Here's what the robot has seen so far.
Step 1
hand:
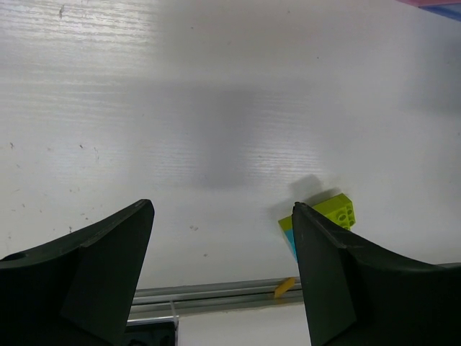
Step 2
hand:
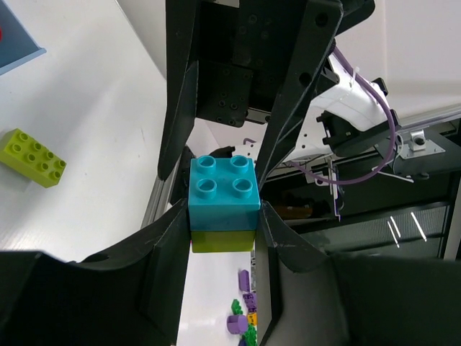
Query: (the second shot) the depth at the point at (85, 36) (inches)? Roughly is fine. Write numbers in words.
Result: nineteen inches
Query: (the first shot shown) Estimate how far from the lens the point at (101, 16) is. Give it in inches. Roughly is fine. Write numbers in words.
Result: eight inches
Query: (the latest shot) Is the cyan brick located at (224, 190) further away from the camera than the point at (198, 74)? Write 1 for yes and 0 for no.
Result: 0
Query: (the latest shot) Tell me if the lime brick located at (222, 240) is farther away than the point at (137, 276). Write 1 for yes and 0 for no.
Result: 1
